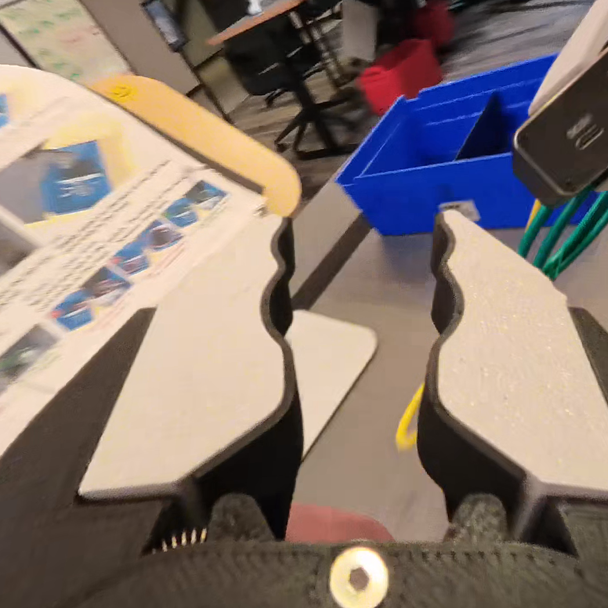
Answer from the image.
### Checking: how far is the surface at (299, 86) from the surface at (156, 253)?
About 2437 mm apart.

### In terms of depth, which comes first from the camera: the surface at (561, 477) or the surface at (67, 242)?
The surface at (561, 477), it seems.

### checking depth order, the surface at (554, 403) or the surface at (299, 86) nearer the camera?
That's the surface at (554, 403).

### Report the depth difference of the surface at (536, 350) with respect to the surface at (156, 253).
My estimate is -321 mm.

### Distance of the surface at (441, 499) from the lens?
Roughly 340 mm.

